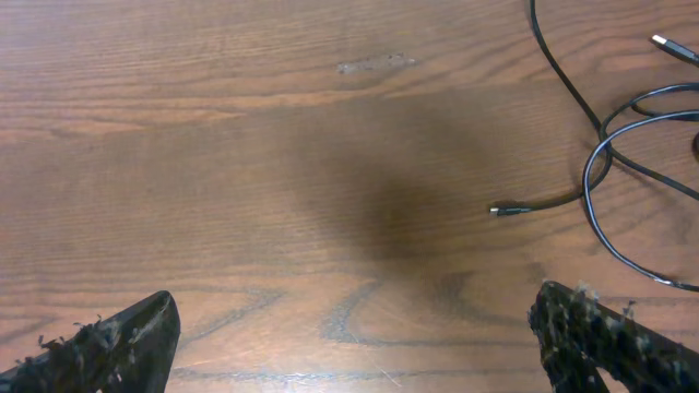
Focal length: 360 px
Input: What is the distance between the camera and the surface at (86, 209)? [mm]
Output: That's 334 mm.
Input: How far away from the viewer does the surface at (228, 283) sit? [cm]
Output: Approximately 30.2 cm.
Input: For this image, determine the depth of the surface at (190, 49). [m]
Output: About 0.399 m from the camera.
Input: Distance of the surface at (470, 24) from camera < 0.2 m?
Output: No.
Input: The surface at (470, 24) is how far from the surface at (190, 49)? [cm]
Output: That's roughly 31.5 cm.
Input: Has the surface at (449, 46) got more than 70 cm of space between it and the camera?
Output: No.
